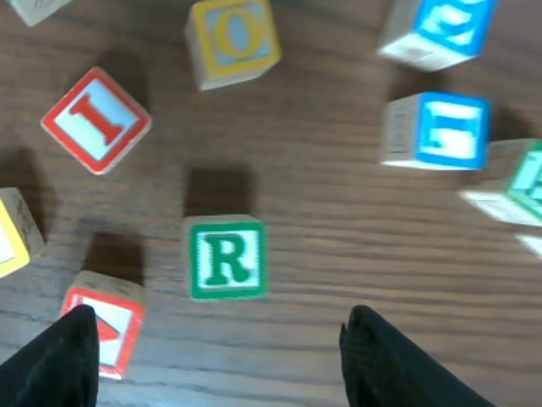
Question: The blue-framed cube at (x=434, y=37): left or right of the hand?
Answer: right

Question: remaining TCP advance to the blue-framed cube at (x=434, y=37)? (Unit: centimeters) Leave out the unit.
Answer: 12.6

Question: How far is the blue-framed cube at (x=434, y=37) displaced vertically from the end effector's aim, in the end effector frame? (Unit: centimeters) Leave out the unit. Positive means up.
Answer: +3.7

